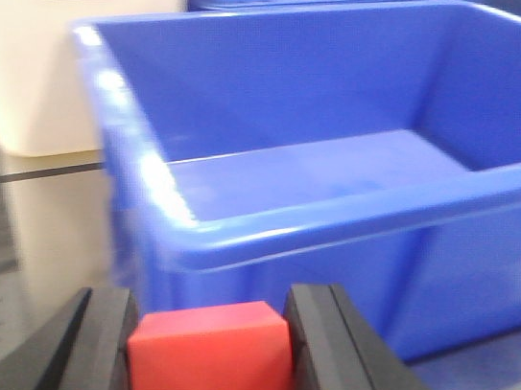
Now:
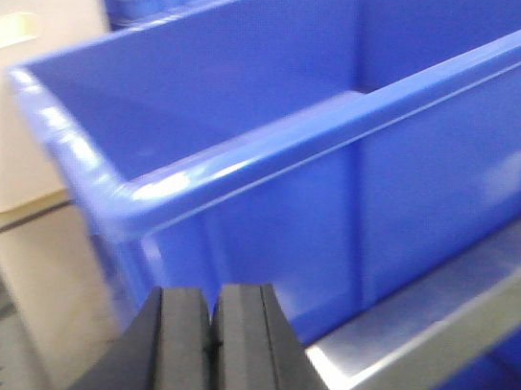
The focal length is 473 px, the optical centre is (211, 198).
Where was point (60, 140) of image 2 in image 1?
[122, 130]
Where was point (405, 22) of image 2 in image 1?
[482, 80]
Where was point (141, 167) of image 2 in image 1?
[178, 151]
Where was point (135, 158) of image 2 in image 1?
[175, 142]
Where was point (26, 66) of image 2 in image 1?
[97, 25]
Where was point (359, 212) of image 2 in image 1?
[402, 287]
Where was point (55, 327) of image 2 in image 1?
[60, 297]
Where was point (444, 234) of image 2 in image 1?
[472, 322]
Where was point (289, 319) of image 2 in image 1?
hidden
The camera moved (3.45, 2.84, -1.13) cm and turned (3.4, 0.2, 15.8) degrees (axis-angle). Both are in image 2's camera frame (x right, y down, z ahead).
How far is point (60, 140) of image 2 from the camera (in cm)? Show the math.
Same point in image 1: (122, 130)
Lens distortion: small
Without the rotation = (122, 130) rotated by (-3.4, -0.2, -15.8) degrees = (110, 185)
Disparity in x = 110 - 60 = 50 px
Pixels from centre = 110 - 211 = -101 px
Depth = (focal length * move right - pixels from centre * move ahead) / disparity = (473 * 3.45 - (-101) * (-1.13)) / 50 = (1631.85 - 114.13) / 50 = 1517.72 / 50 = 30.4 cm
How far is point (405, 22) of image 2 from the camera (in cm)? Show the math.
Same point in image 1: (482, 80)
Lens distortion: small
Without the rotation = (482, 80) rotated by (-3.4, -0.2, -15.8) degrees = (437, 42)
Disparity in x = 437 - 405 = 32 px
Pixels from centre = 437 - 211 = 226 px
Depth = (focal length * move right - pixels from centre * move ahead) / disparity = (473 * 3.45 - 226 * (-1.13)) / 32 = (1631.85 - (-255.38)) / 32 = 1887.23 / 32 = 59.0 cm
